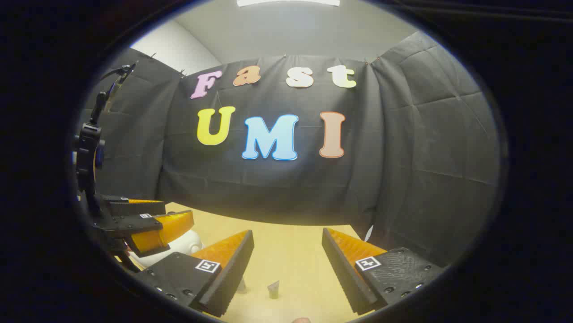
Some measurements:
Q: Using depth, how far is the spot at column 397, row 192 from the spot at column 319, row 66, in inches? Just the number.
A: 45.2
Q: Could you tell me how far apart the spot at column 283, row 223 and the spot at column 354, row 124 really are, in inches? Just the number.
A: 33.9
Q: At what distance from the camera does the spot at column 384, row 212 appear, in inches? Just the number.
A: 27.6
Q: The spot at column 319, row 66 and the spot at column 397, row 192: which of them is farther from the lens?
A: spot at column 319, row 66
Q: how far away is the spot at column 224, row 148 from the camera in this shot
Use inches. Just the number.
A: 35.7
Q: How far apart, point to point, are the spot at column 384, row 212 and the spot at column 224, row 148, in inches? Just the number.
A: 45.6
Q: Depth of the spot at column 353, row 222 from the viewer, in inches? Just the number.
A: 32.1
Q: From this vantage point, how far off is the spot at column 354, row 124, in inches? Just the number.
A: 32.5
